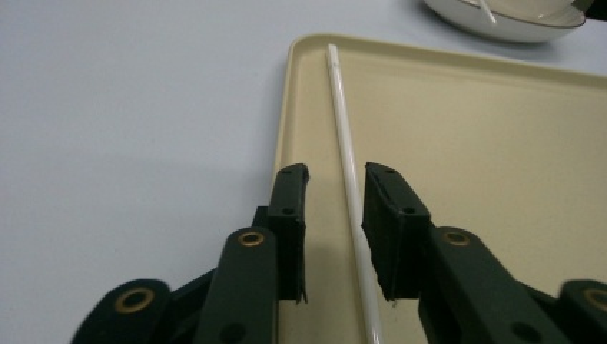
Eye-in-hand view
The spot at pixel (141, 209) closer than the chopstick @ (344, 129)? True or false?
true
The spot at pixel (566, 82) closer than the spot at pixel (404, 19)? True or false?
true
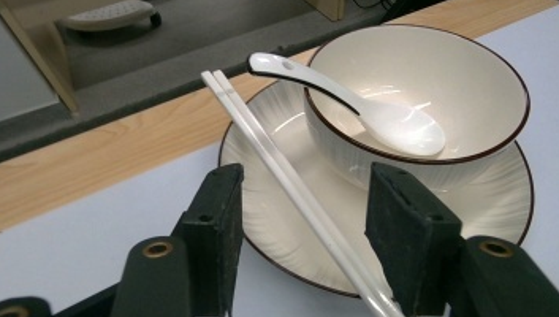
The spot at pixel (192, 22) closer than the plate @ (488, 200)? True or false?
false
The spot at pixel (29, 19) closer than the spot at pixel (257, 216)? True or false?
false
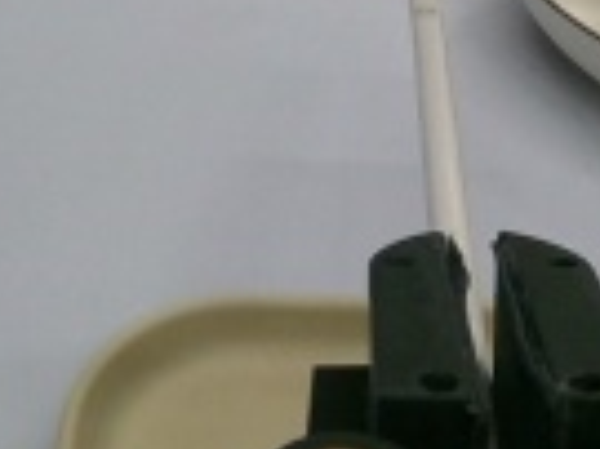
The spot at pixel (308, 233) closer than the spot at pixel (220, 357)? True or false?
false
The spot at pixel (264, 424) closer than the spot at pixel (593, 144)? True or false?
true
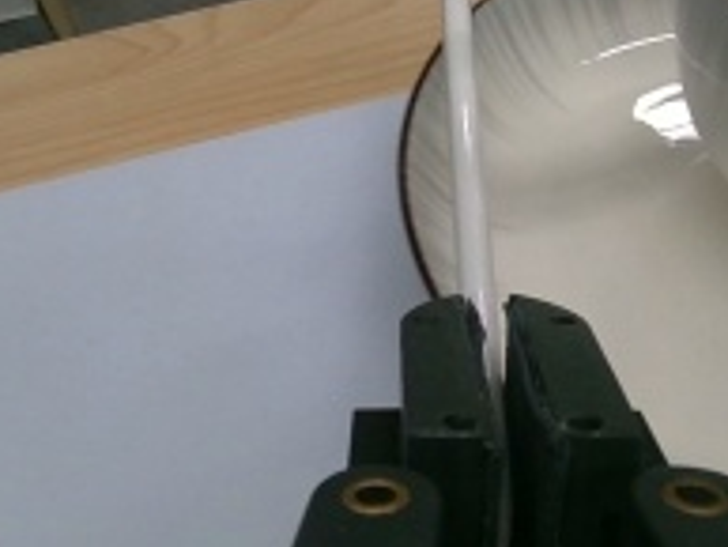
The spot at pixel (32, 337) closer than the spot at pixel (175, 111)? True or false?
true
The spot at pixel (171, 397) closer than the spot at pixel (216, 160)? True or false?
true
